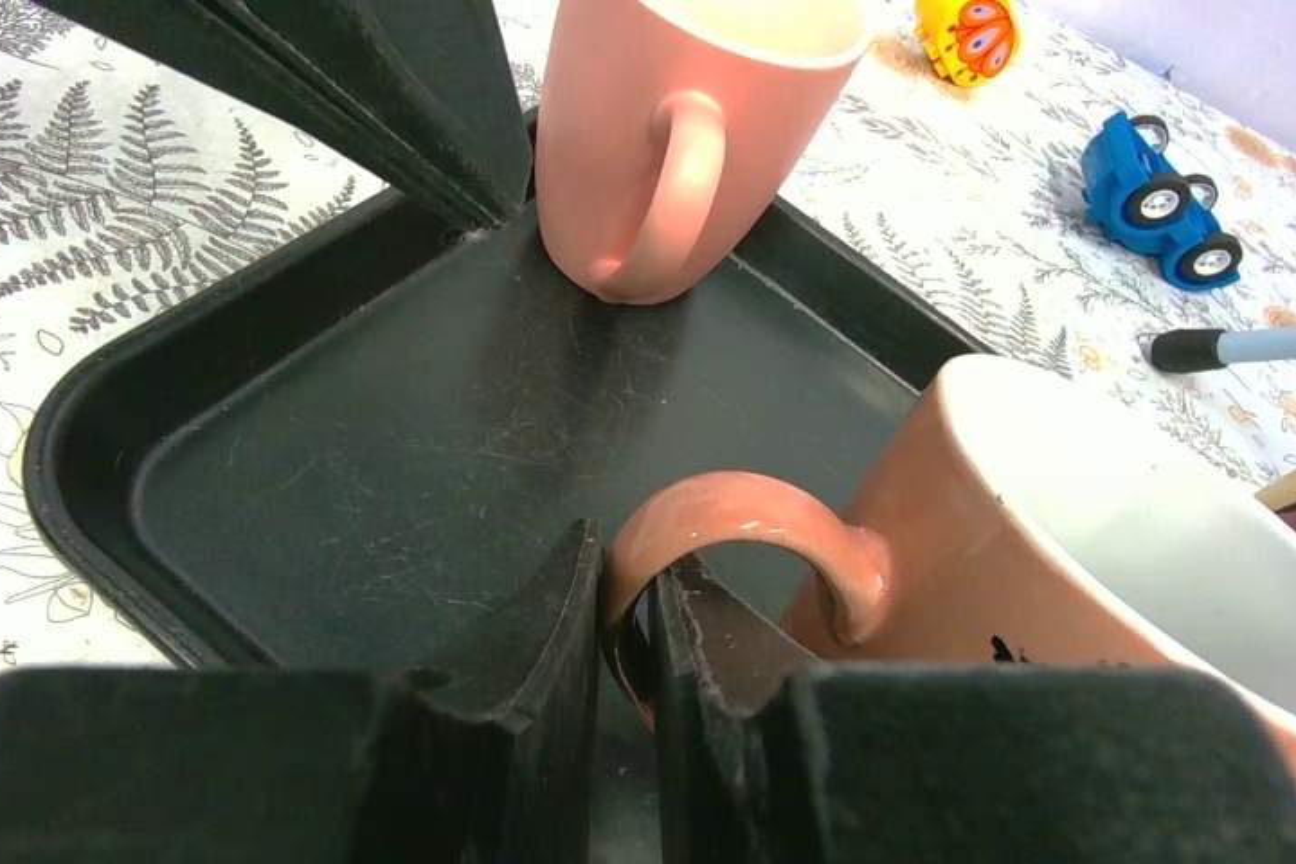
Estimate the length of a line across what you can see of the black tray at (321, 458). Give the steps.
Real size ≈ 25.0 cm
Edge pixels: (62, 556), (858, 254)
Size in pixels = sqrt((858 - 62)^2 + (556 - 254)^2) = 851 px
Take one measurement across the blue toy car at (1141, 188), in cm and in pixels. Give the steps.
Real size ≈ 9.8 cm
Edge pixels: (1098, 136), (1220, 285)
Size in pixels = sqrt((1220 - 1098)^2 + (285 - 136)^2) = 193 px
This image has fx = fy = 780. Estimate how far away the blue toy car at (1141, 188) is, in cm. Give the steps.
Depth = focal length * real size / size in pixels = 780 * 9.8 / 193 = 39.6 cm
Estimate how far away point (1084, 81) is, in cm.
49.8
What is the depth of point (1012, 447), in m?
0.14
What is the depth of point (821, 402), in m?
0.27
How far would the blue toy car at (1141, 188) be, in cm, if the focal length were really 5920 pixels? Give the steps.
Depth = focal length * real size / size in pixels = 5920 * 9.8 / 193 = 300.6 cm
